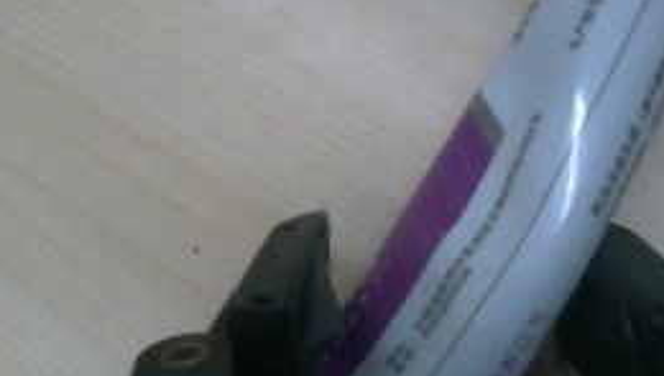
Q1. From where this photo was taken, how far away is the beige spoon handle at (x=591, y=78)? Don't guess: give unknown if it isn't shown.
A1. unknown

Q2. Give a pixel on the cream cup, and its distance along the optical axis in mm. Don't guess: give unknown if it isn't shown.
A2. unknown

Q3. Tell me the distance from the viewpoint to the pale wooden table at (x=88, y=103). Don't guess: give unknown if it isn't shown.
A3. 137 millimeters

Q4. is the surface at (x=504, y=336) nearer to camera compared to the surface at (x=478, y=75)
A4. Yes

Q5. Locate the white-and-purple tube and estimate the distance from the camera (mm). Don't guess: give unknown if it isn't shown.
A5. (x=519, y=195), 75 millimeters

Q6. Could you estimate how far the surface at (x=83, y=254) is from the camera?
A6. 133 millimeters

